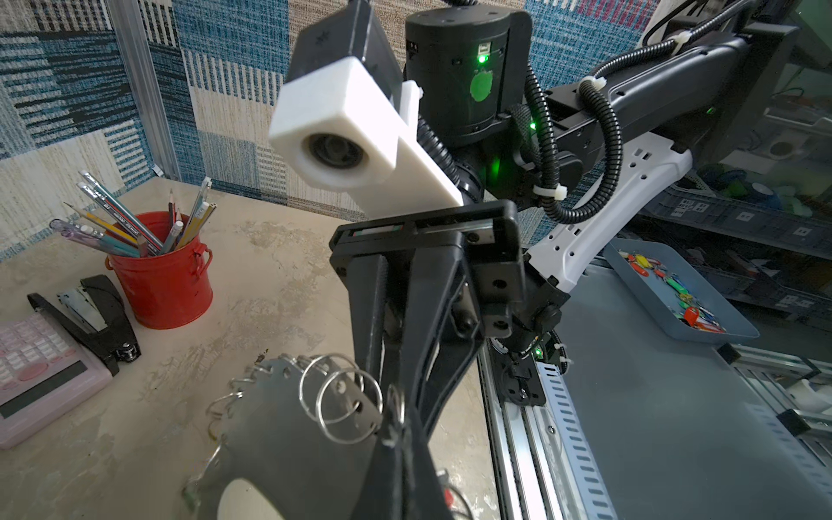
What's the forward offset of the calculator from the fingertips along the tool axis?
16.3 centimetres
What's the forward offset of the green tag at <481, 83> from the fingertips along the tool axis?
12.0 centimetres
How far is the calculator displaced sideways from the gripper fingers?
left by 36.3 centimetres
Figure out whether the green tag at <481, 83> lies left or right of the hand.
right
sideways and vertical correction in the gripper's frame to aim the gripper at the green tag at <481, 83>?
right by 4.8 centimetres; up by 9.3 centimetres
